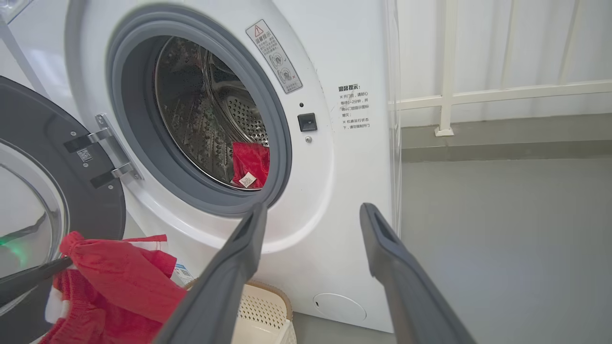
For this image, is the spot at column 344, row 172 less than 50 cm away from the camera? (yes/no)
yes
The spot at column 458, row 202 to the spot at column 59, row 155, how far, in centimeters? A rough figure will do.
approx. 96 cm
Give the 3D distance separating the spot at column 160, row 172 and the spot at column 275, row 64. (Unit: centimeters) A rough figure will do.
approx. 32 cm
